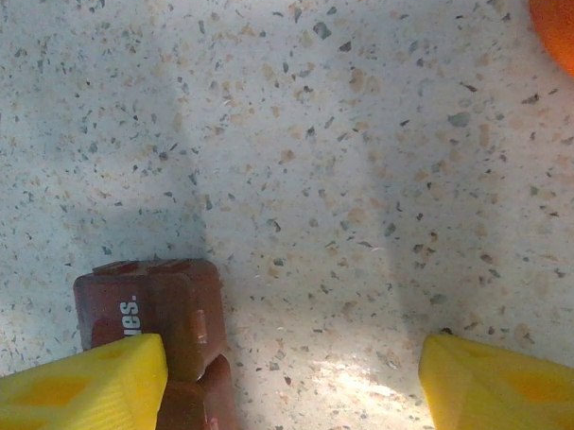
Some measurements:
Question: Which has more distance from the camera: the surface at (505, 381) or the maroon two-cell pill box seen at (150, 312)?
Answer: The maroon two-cell pill box seen at (150, 312).

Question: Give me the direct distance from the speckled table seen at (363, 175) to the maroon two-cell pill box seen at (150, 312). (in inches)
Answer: Approx. 2.5 in.

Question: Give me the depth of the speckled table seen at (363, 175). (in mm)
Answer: Approx. 93 mm.

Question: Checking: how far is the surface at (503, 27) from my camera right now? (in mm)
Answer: Approx. 79 mm.

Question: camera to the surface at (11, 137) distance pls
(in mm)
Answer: Approx. 138 mm.

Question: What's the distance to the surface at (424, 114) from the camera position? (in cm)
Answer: Approx. 8.7 cm.

